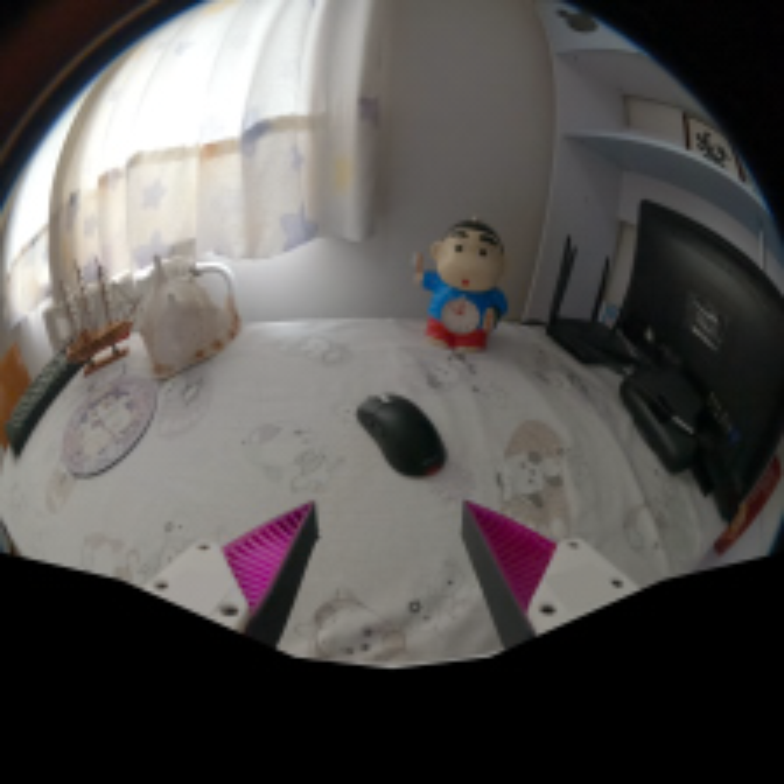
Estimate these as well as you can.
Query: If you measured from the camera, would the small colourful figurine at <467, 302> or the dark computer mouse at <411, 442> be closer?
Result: the dark computer mouse
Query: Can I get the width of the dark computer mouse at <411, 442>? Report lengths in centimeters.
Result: approx. 5.8 cm
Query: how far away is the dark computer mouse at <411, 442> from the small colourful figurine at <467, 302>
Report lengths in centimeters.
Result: approx. 26.6 cm
